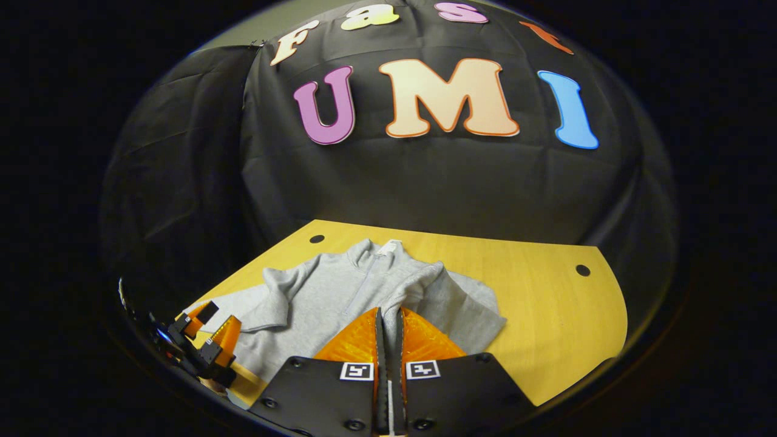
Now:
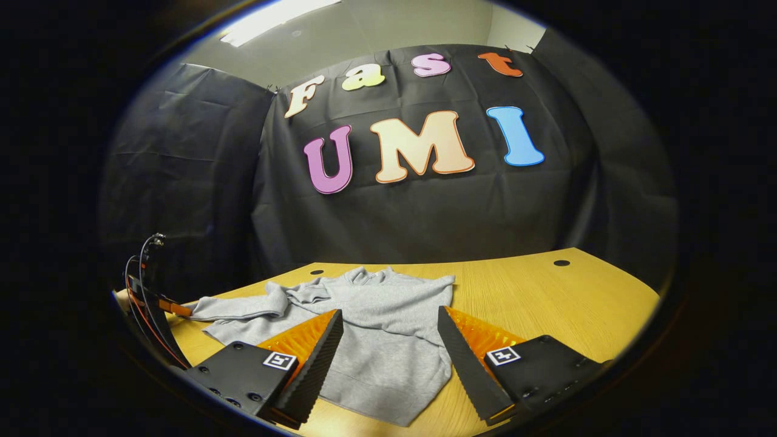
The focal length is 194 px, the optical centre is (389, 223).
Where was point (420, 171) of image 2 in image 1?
[447, 127]
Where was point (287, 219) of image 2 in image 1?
[281, 174]
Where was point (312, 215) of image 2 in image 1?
[308, 171]
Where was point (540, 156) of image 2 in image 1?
[594, 142]
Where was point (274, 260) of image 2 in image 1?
[270, 217]
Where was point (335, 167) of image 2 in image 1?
[333, 115]
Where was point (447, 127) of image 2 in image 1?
[486, 78]
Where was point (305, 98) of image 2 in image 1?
[294, 44]
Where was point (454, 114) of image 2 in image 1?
[496, 65]
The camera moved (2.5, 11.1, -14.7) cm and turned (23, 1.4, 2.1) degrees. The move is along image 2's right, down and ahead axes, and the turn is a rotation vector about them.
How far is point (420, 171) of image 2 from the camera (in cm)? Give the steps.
Match in image 1: (447, 127)
Lens distortion: too large to triangulate
Estimated depth ≈ 68.3 cm
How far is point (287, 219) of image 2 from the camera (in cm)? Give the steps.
Match in image 1: (281, 174)
Lens distortion: too large to triangulate
Estimated depth ≈ 97.3 cm
